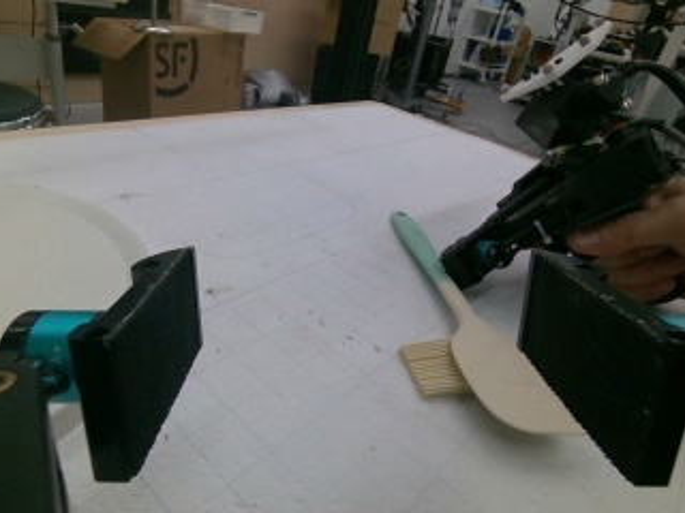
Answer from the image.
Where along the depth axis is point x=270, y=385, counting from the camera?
192 mm
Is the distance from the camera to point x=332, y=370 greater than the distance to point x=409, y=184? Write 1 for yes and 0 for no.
0
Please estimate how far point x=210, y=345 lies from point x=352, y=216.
172 mm
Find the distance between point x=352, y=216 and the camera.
347 mm
